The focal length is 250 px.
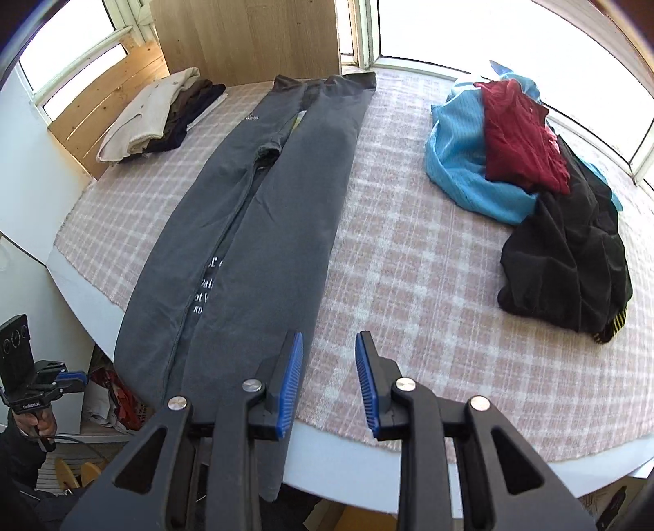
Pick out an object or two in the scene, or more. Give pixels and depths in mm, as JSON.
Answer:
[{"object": "checked cloth", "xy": [409, 261], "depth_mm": 231}, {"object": "grey trousers", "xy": [262, 228], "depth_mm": 258}]

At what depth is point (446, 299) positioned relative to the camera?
0.210 meters

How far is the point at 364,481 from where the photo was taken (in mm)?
157

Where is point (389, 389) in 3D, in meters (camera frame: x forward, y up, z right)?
(0.075, -0.038, 0.020)

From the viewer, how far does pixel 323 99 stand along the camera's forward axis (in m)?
0.341

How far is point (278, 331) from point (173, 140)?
0.443 m

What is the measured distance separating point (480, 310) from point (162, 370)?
327 millimetres

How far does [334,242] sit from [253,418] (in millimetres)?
201

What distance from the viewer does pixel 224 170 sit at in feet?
1.018

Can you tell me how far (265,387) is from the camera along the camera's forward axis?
76mm

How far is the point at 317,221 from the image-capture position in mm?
247

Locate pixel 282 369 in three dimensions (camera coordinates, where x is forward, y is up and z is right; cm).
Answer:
(8.5, -3.5, -1.6)

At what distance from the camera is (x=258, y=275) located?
0.237 metres

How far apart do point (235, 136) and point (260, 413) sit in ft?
1.298

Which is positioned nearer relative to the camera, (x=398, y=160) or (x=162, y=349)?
(x=162, y=349)

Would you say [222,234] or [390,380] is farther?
[222,234]

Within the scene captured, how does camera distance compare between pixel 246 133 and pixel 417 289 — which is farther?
pixel 246 133

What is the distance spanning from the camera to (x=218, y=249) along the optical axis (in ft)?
0.855
